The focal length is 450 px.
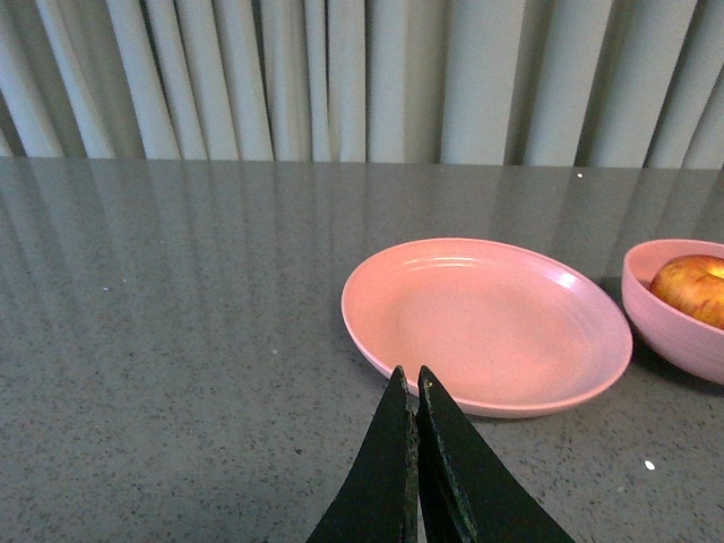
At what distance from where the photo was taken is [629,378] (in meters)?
0.299

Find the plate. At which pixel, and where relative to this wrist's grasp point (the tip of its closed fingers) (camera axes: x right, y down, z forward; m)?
[488,324], offset (0.086, 0.013, 0.236)

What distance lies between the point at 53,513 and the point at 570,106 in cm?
70.8

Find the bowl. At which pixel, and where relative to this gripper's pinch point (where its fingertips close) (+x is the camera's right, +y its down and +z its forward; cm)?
(679, 328), offset (18.1, 0.9, 16.6)

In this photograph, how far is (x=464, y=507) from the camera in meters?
0.063

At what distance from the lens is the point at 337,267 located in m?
0.416

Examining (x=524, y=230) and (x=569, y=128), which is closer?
(x=524, y=230)

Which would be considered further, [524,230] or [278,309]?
[524,230]

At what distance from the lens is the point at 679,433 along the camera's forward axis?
26.1 cm

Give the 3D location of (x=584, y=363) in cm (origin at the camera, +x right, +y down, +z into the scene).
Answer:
(14.6, 5.6, 29.5)

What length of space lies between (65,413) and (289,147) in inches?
19.35

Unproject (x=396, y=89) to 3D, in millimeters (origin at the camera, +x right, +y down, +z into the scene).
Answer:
(48, -260, 622)

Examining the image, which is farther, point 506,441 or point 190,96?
point 190,96

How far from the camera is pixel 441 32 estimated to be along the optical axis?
61.1cm

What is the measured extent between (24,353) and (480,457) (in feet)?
1.128

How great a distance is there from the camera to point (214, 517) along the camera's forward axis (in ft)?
0.694

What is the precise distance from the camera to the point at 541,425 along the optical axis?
0.864ft

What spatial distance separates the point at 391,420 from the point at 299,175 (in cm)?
58.9

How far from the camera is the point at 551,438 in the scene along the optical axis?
0.839 feet
